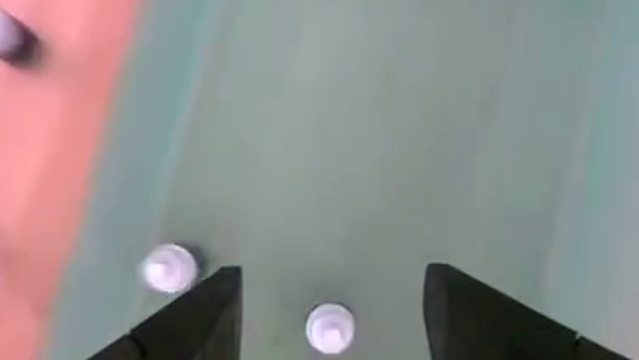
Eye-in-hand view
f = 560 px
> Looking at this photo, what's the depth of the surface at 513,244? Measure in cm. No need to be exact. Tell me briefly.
The surface at 513,244 sits 24 centimetres from the camera.
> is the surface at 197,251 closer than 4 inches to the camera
No
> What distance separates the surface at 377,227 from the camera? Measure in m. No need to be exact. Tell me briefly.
The camera is separated from the surface at 377,227 by 0.24 metres.
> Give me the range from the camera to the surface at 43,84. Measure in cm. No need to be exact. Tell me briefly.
Relative to the camera, the surface at 43,84 sits at a depth of 25 centimetres.
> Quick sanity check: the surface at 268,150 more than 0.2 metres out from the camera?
Yes
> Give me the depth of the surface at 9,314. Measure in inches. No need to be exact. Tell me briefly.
From where the picture was taken, the surface at 9,314 is about 9 inches away.
